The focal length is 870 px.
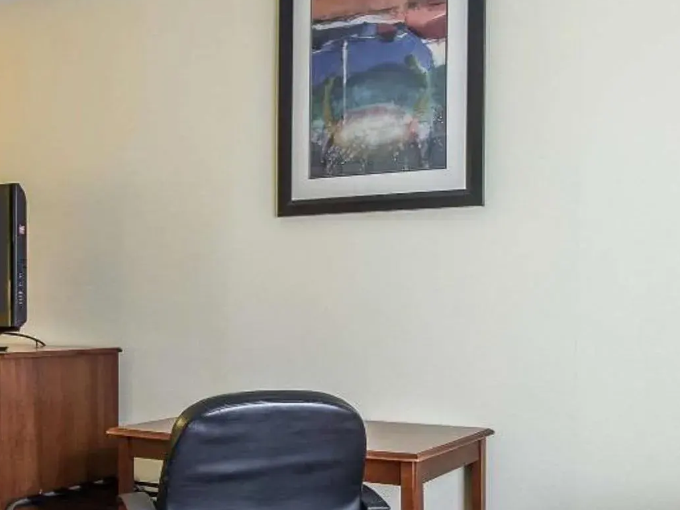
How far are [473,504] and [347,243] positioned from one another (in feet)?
3.08

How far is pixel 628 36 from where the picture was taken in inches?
97.6

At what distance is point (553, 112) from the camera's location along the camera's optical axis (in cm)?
256

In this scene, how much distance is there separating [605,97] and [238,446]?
56.3 inches

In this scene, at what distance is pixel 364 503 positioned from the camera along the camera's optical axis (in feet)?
6.82

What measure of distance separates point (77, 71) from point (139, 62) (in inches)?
13.2

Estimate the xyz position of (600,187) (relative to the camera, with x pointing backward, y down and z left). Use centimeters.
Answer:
(-248, -19, -75)

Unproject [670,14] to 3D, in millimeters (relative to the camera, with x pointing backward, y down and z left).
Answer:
(-2425, -654, -911)

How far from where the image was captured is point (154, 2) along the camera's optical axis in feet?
11.1

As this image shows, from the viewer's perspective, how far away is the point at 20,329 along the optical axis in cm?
351

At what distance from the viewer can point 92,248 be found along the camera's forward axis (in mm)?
3492

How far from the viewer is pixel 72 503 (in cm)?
304

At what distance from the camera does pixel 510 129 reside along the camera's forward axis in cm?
262

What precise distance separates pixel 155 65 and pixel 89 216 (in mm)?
653

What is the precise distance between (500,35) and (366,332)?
1.02 meters

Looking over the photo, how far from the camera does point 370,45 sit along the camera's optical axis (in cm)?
286

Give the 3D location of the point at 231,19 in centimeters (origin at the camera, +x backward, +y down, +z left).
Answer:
(-320, -83, 39)

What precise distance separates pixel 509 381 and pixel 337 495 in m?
0.78
